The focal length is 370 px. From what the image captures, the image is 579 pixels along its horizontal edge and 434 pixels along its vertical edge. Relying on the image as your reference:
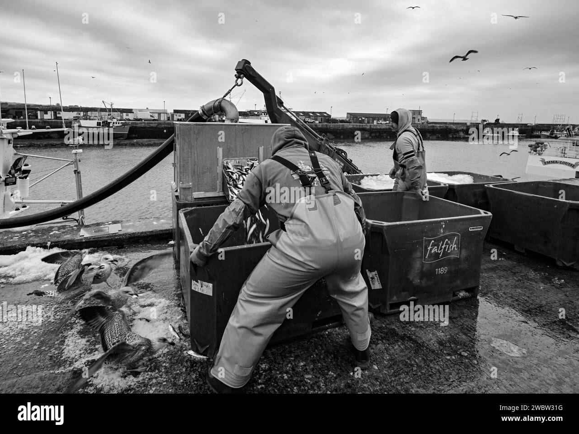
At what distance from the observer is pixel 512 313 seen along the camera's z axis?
12.3ft

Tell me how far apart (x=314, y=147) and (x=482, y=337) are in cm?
470

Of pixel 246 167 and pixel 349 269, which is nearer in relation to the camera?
pixel 349 269

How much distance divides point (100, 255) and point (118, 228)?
0.83 meters

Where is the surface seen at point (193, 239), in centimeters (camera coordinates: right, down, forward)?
(-101, 23, 395)

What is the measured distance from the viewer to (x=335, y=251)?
2.38m

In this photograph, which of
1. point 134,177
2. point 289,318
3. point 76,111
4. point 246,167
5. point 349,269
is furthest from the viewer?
point 76,111

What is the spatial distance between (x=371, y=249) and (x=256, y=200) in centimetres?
142

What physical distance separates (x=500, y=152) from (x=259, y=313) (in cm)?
6312

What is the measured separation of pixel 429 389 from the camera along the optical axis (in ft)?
8.60

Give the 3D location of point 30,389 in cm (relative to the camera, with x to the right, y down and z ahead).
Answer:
(-178, 119, 258)

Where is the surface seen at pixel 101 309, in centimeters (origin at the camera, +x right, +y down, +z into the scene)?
(-171, 85, 341)

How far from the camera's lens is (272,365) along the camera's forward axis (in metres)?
2.85

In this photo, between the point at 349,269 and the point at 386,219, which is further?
the point at 386,219

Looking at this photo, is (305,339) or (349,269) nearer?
(349,269)

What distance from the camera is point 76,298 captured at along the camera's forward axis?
3.89 meters

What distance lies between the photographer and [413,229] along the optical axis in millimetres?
3486

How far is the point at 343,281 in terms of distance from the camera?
2.61 metres

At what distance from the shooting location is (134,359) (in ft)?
9.27

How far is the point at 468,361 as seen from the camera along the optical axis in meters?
2.95

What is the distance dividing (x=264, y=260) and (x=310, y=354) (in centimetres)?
101

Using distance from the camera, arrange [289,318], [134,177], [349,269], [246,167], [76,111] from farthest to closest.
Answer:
[76,111]
[134,177]
[246,167]
[289,318]
[349,269]

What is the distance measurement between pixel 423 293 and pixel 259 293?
1.94 metres
